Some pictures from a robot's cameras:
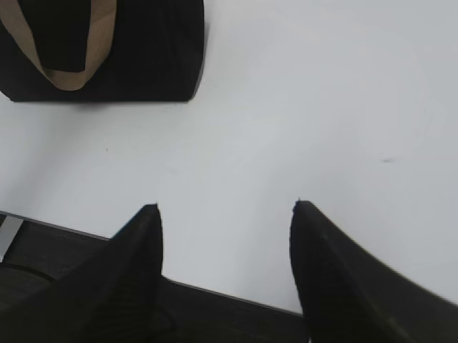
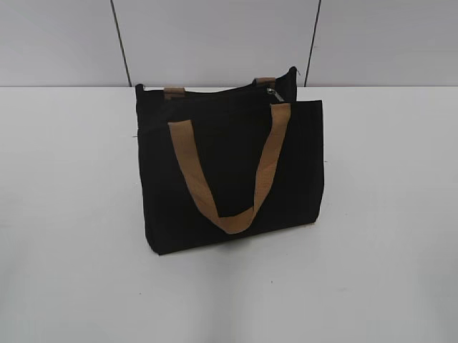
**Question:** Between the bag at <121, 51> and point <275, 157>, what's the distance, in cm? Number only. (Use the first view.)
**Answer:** 20.9

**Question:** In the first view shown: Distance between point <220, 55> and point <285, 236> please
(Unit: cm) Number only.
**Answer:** 26.2

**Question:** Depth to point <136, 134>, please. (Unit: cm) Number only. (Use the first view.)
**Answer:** 42.5

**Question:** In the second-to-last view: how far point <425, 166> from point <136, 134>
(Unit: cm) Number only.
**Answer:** 32.9

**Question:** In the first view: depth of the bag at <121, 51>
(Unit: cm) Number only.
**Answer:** 39.3

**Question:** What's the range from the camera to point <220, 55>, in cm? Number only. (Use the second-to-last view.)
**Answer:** 48.1

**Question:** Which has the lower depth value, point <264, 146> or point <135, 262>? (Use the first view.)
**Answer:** point <135, 262>

